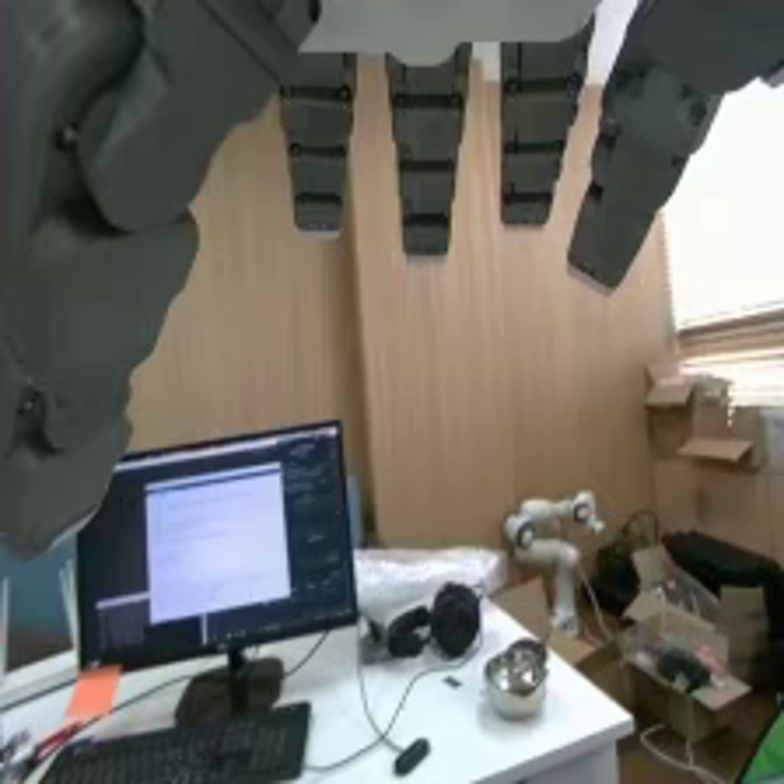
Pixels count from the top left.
The span of the metal pot near <516, 680> from edge to edge is 0.10 metres.
Of the metal pot near <516, 680> and the monitor near <218, 547>, the one in front from the camera's view is the metal pot.
